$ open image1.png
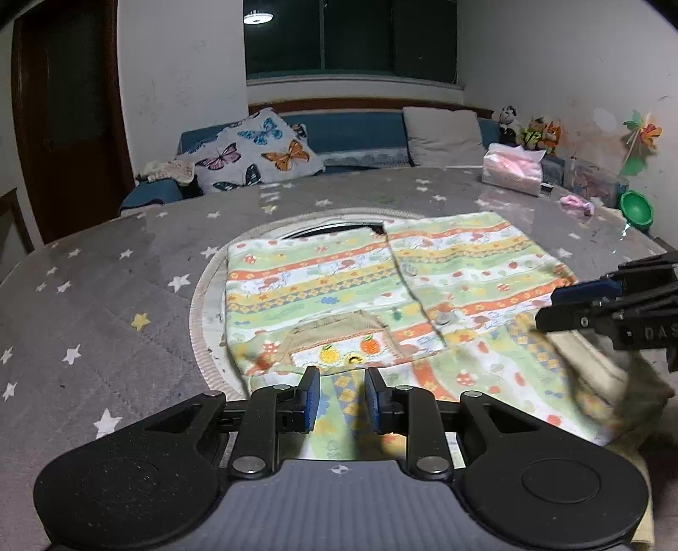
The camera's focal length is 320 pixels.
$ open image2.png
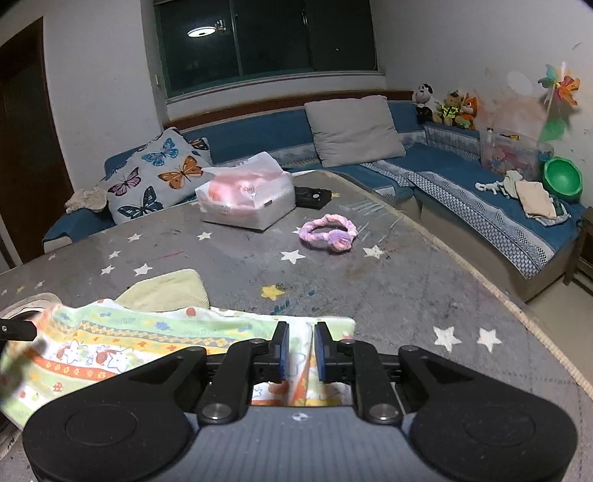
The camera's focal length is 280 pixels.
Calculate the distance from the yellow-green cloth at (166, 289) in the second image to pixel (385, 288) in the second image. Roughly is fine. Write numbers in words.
Twenty-one centimetres
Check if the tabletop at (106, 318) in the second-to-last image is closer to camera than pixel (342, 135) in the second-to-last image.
Yes
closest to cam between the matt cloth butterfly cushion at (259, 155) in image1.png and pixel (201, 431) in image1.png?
Pixel (201, 431) in image1.png
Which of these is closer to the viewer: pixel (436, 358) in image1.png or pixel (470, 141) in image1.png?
Pixel (436, 358) in image1.png
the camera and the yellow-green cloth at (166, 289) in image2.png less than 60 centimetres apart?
Yes
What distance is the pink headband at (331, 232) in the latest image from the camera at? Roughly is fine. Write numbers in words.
Thirty centimetres
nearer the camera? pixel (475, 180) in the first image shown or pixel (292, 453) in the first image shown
Pixel (292, 453) in the first image shown
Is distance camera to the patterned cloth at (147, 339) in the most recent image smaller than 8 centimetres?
No
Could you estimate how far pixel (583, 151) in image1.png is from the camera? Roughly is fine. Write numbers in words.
One hundred fifty-two centimetres
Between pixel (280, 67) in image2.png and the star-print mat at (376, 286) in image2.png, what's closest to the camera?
The star-print mat at (376, 286) in image2.png
